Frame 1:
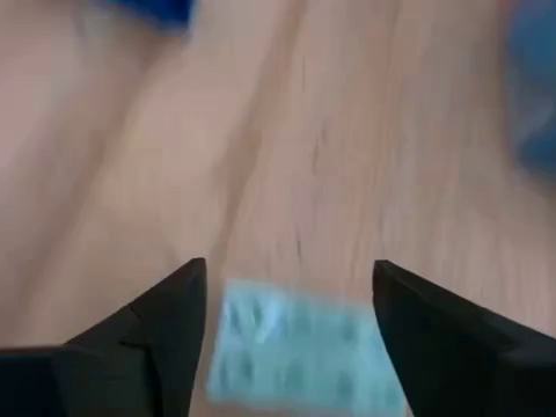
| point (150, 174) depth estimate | 4.8 inches |
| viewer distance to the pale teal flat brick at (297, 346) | 4.6 inches |
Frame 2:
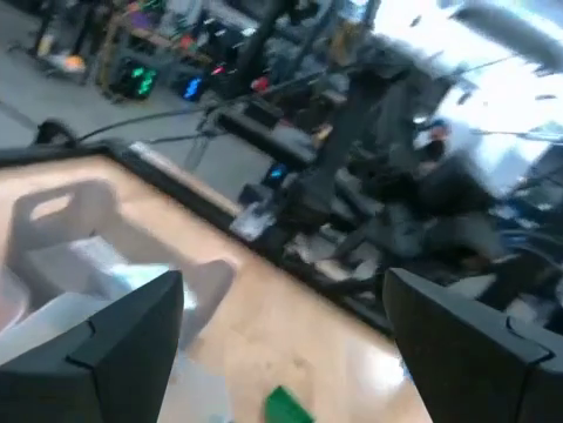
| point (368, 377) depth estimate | 21.3 inches |
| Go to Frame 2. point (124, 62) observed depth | 173.5 inches |
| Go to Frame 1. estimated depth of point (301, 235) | 5.2 inches |
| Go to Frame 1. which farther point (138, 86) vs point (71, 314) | point (138, 86) |
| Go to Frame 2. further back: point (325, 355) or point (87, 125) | point (87, 125) |
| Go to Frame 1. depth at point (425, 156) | 6.5 inches |
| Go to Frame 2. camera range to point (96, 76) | 168.7 inches |
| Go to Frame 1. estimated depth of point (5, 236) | 4.0 inches |
